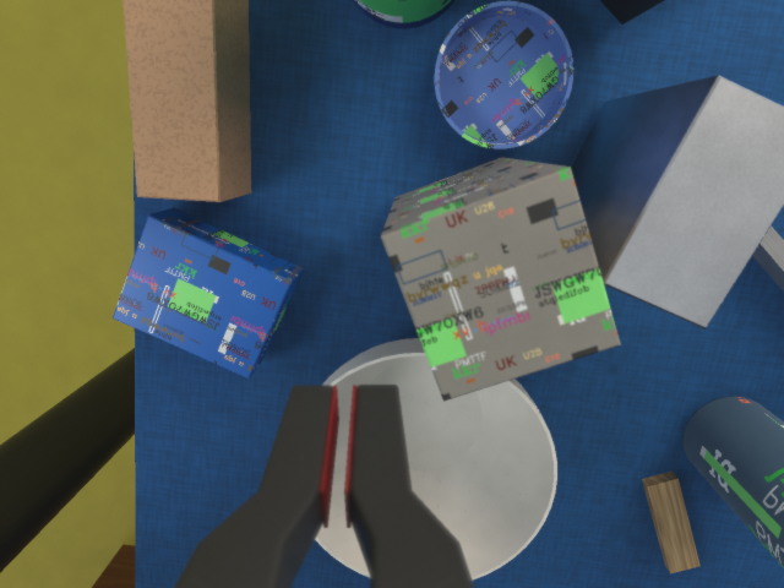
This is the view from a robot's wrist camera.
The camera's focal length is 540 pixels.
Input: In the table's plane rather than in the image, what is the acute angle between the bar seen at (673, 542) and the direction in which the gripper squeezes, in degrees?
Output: 71
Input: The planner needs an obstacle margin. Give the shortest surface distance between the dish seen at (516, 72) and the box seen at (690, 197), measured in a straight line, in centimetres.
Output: 2.2
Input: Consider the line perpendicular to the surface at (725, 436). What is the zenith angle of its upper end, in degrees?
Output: 90
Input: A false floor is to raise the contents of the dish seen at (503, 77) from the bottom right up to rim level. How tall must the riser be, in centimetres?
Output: 1.6
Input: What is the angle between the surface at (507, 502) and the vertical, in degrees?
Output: 19
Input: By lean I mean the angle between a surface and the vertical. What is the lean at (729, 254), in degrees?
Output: 90
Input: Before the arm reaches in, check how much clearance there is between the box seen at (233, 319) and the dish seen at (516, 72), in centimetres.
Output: 11.4
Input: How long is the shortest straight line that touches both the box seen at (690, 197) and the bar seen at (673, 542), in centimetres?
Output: 14.3
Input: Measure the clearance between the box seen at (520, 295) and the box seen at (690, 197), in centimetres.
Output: 0.5
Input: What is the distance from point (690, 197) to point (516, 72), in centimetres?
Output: 12.9
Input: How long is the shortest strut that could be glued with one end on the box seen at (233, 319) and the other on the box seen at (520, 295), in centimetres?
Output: 6.4
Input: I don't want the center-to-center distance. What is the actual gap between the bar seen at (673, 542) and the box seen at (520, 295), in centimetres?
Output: 16.1
